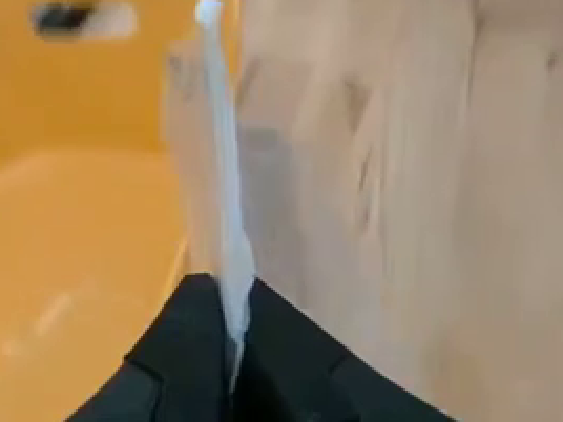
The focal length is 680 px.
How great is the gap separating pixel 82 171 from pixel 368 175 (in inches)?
6.13

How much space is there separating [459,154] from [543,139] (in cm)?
4.1

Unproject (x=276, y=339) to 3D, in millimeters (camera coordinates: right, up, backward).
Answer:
(-1, -15, -81)

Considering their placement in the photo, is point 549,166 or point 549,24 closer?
point 549,166

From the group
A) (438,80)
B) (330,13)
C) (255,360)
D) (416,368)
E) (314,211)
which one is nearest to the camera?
(255,360)

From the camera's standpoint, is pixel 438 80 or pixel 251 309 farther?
pixel 438 80

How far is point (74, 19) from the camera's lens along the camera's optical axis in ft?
1.100

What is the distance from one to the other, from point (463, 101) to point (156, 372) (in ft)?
1.138

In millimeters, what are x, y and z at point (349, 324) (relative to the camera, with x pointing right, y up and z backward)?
(28, -49, -305)

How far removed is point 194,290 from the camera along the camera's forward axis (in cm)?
9.6

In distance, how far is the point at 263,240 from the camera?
339mm

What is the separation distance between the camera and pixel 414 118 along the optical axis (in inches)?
15.16

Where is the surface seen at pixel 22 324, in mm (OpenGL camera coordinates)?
(-125, -55, -315)

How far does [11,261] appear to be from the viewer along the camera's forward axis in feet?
1.114

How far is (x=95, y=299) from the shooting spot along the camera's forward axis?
321 millimetres

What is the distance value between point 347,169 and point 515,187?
0.078 m

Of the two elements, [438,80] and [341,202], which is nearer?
[341,202]

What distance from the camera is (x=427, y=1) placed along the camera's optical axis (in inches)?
17.99

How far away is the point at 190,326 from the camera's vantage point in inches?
3.24

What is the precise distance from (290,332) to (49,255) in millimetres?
285

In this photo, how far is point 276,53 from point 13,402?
26.3 cm

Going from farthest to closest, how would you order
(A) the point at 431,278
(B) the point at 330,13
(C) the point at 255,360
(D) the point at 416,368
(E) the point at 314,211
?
(B) the point at 330,13 → (E) the point at 314,211 → (A) the point at 431,278 → (D) the point at 416,368 → (C) the point at 255,360

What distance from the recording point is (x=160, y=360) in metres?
0.073
